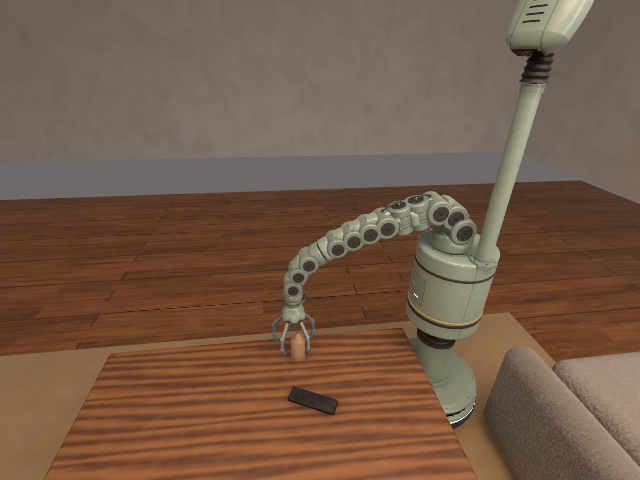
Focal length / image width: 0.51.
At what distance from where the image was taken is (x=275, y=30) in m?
5.001

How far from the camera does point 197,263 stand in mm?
2849

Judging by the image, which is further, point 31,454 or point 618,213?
point 618,213

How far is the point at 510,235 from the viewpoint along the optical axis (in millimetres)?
3380

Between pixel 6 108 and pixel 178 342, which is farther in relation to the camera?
pixel 6 108

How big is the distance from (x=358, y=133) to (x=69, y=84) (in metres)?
4.492

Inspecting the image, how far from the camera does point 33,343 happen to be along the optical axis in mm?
2044

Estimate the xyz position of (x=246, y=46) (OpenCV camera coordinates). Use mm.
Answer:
(-1102, -2901, 5048)

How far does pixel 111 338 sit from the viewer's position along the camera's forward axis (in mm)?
2088

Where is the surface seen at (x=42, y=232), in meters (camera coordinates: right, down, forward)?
(-2.720, -0.074, 3.301)

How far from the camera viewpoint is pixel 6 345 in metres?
2.027

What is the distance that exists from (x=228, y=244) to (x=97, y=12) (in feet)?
13.552

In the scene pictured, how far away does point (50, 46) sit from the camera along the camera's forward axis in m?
4.732

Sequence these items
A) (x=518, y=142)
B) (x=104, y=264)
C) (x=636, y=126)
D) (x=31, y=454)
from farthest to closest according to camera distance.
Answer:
(x=636, y=126) → (x=104, y=264) → (x=31, y=454) → (x=518, y=142)

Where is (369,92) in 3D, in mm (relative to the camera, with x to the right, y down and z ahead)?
(822, -2450, 5593)

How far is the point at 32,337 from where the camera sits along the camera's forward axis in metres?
2.086

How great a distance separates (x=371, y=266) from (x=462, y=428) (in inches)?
56.54

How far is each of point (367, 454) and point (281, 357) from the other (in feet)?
1.643

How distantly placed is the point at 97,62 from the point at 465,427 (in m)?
6.189

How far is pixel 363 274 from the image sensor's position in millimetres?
2739

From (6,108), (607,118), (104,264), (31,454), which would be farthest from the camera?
(6,108)

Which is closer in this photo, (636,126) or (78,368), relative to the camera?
(78,368)

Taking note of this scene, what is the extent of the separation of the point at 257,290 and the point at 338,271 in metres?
0.678
